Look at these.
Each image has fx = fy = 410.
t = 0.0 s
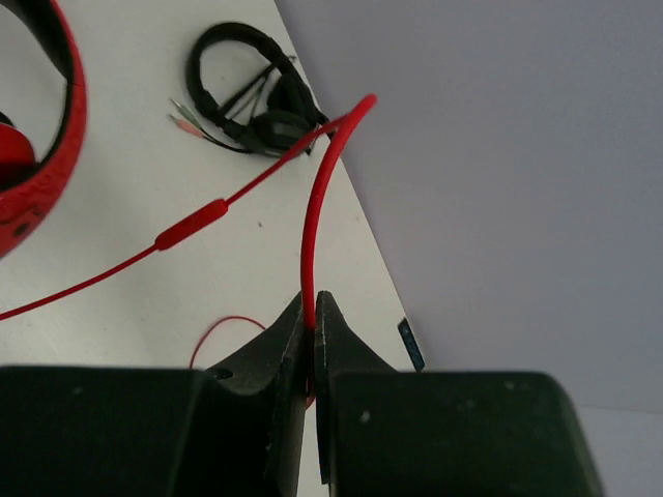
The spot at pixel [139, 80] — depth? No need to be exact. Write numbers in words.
Forty-seven centimetres
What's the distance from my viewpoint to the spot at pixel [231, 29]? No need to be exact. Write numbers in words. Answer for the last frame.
Fifty-three centimetres
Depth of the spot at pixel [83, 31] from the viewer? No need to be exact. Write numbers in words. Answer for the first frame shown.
Forty-four centimetres
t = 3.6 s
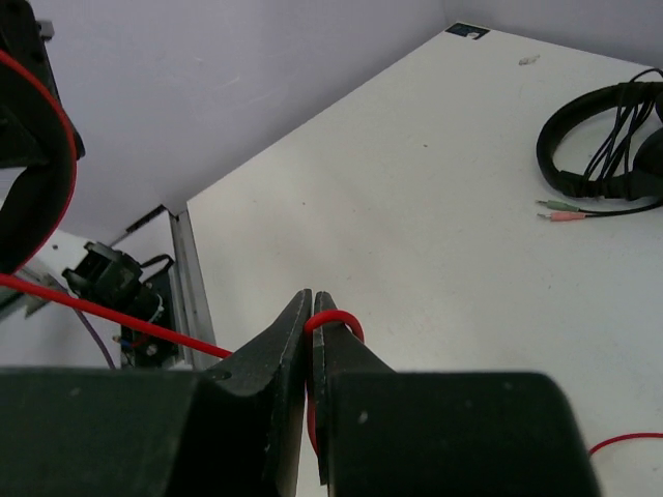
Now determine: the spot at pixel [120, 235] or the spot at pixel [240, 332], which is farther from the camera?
The spot at pixel [120, 235]
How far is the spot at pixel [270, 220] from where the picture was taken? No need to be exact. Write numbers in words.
Sixty-nine centimetres
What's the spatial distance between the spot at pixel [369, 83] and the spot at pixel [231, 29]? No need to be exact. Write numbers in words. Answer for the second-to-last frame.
Twenty-one centimetres
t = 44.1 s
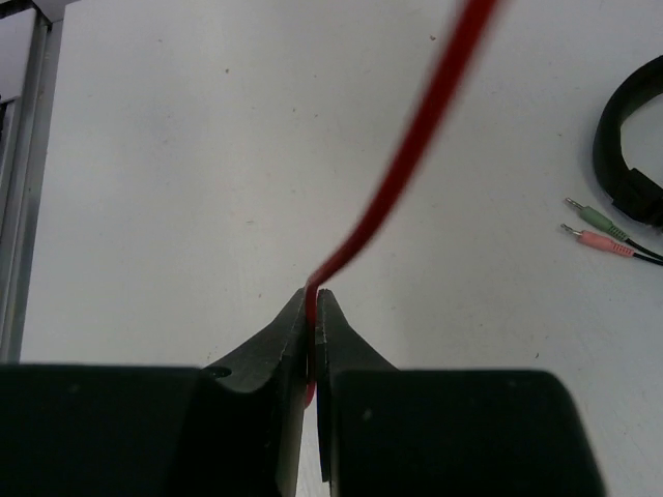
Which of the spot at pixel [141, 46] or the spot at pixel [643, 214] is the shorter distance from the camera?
The spot at pixel [643, 214]
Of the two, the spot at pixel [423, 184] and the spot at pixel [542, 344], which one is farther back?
The spot at pixel [423, 184]
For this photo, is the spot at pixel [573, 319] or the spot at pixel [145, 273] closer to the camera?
The spot at pixel [573, 319]
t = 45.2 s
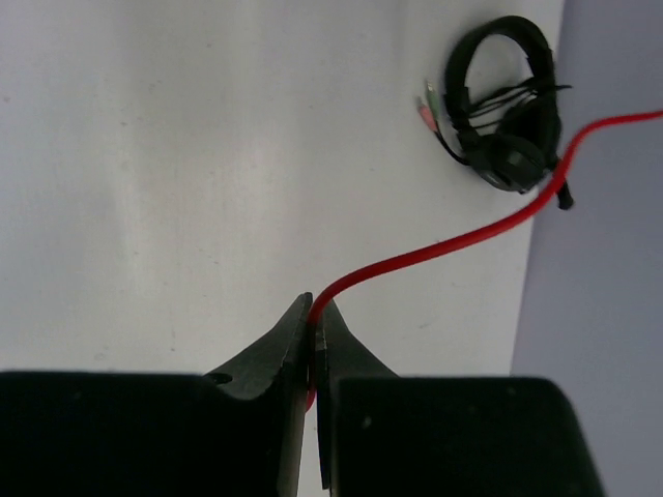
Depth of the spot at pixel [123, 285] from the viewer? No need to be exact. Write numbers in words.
Thirty-one centimetres
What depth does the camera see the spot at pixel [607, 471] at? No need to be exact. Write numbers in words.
Fifty-nine centimetres
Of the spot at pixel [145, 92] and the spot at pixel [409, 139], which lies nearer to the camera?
The spot at pixel [145, 92]
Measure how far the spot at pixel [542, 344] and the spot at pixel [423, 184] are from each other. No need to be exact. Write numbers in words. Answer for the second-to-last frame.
Fifteen centimetres
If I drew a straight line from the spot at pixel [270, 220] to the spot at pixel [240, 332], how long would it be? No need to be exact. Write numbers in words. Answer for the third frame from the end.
Twenty-two centimetres
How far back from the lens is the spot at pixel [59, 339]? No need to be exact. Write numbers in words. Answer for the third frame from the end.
Seventy-five centimetres
